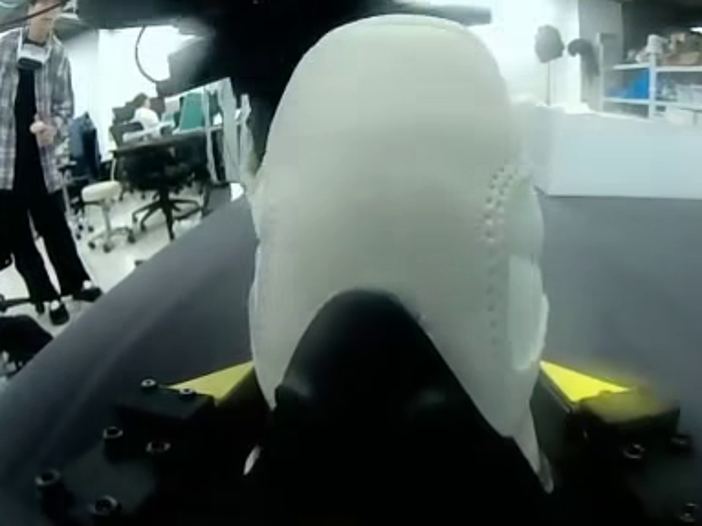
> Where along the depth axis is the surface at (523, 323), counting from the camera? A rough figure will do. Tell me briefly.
The surface at (523, 323) sits 75 mm from the camera.
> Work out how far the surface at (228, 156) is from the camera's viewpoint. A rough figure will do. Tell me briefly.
Seen from the camera, the surface at (228, 156) lies at a depth of 2144 mm.
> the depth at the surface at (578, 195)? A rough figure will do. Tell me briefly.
The estimated depth of the surface at (578, 195) from the camera is 389 mm.
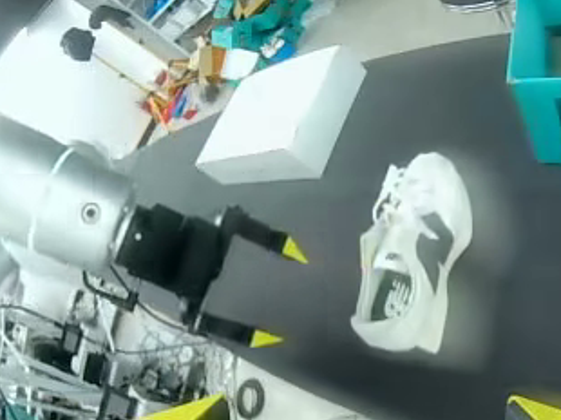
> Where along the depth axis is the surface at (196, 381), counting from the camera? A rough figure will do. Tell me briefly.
The surface at (196, 381) sits 1979 mm from the camera.
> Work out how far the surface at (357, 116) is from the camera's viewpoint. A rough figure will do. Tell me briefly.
Seen from the camera, the surface at (357, 116) lies at a depth of 761 mm.
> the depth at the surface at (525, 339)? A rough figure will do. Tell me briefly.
The estimated depth of the surface at (525, 339) from the camera is 351 mm.
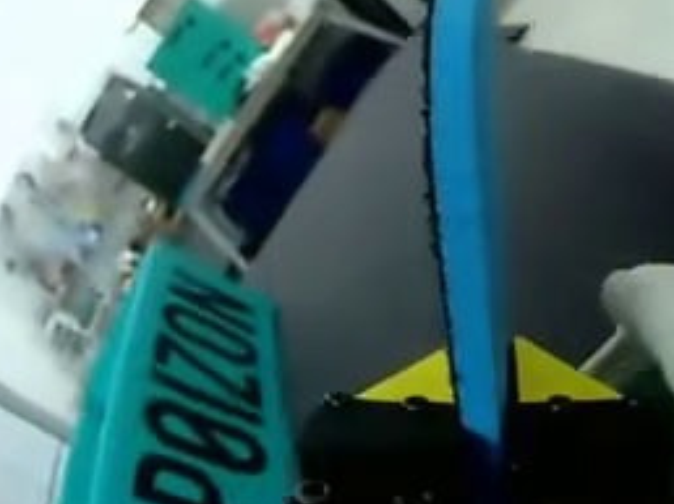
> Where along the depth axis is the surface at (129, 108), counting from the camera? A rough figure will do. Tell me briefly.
The surface at (129, 108) sits 2462 mm from the camera.
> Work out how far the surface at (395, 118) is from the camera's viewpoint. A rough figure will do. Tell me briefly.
Seen from the camera, the surface at (395, 118) lies at a depth of 613 mm.
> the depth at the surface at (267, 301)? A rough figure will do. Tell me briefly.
The estimated depth of the surface at (267, 301) from the camera is 656 mm.
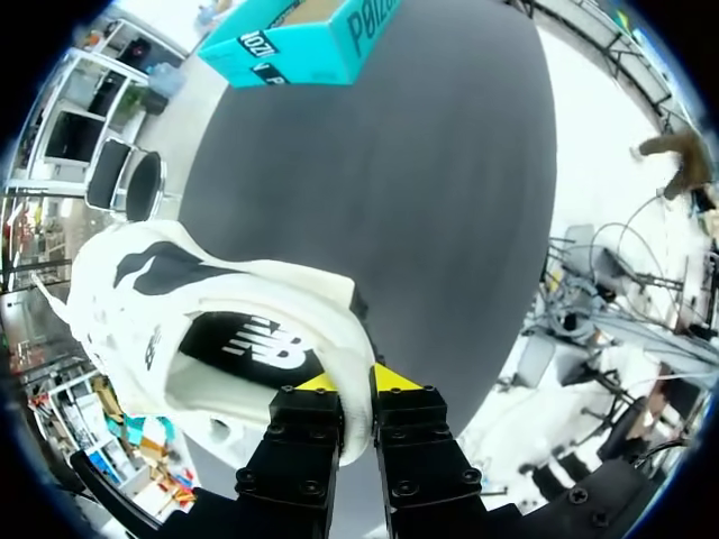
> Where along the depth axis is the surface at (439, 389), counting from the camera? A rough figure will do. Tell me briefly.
The surface at (439, 389) sits 350 mm from the camera.
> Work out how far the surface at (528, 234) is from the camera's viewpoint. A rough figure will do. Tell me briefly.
Seen from the camera, the surface at (528, 234) lies at a depth of 306 mm.
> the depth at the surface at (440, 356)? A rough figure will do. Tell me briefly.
The estimated depth of the surface at (440, 356) from the camera is 345 mm.
